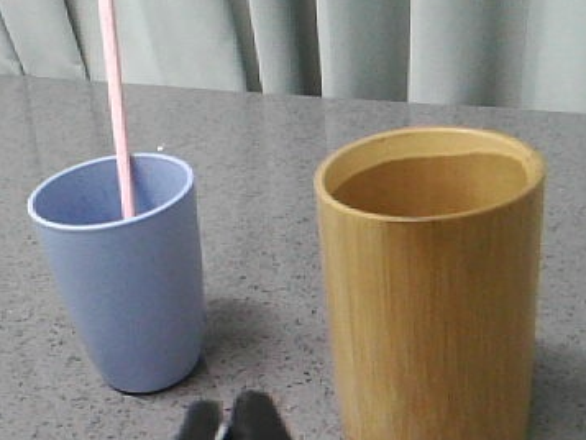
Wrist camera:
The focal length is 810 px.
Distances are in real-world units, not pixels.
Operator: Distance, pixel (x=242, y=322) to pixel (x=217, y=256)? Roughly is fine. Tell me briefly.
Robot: Around 78 millimeters.
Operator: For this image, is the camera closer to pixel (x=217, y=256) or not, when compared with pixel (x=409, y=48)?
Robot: Yes.
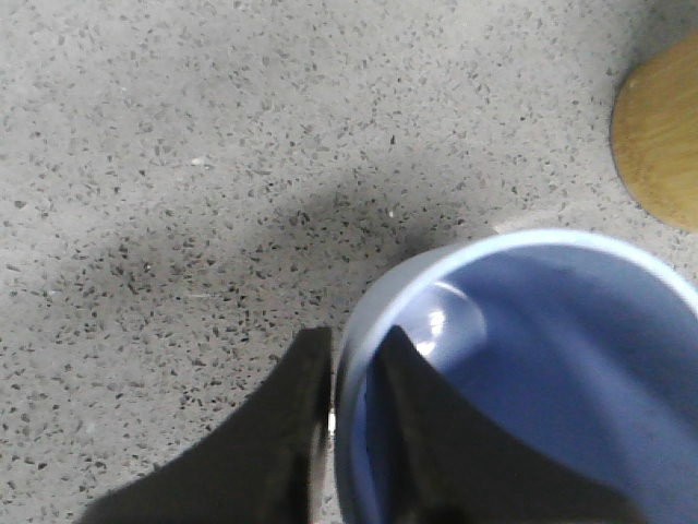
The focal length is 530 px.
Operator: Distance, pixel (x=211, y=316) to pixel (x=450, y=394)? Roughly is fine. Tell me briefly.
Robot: Around 123 millimeters.
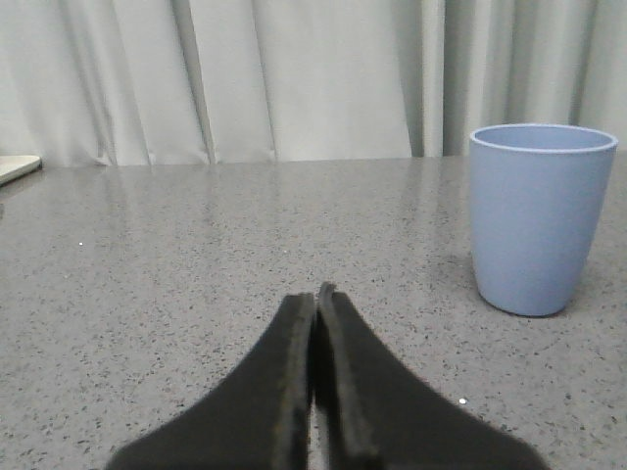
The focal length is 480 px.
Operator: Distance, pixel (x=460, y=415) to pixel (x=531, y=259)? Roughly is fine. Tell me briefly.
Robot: Around 234 millimeters.
